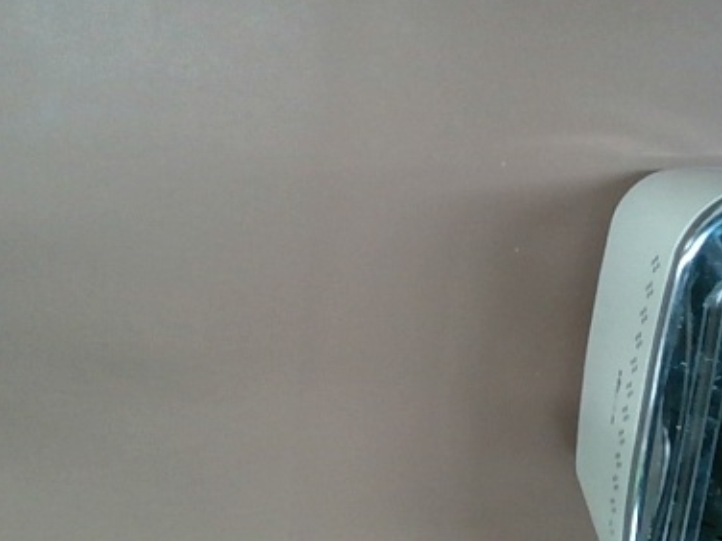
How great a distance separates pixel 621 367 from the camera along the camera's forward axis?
0.391 m

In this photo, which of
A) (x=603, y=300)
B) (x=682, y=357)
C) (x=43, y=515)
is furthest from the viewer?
(x=43, y=515)

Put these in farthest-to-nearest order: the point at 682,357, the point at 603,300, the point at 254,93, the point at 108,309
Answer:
the point at 108,309 → the point at 254,93 → the point at 603,300 → the point at 682,357

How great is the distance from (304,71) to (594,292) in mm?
245

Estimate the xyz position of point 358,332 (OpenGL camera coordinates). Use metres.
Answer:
(-0.001, -0.045, -0.530)

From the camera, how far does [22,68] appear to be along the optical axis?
0.527 metres

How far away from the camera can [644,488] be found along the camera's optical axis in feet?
1.128

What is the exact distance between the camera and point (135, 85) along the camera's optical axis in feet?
1.703

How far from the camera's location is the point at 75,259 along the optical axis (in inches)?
21.53

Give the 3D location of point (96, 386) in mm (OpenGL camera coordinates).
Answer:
(-191, -86, -562)

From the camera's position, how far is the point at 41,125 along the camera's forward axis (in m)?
0.533

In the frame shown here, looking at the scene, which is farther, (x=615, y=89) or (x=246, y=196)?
(x=246, y=196)

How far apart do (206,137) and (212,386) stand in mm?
177

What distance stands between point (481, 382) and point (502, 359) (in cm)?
2.3

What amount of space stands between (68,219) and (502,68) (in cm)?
31.5

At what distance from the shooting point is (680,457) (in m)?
0.334

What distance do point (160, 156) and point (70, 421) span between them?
210 mm

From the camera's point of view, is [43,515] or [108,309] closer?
[108,309]

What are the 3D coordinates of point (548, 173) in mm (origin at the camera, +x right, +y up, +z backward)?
(126, 65, -493)

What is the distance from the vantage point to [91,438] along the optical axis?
571 mm

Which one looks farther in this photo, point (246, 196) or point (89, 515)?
point (89, 515)

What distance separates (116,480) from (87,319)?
12.6cm

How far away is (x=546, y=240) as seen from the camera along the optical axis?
0.501 m
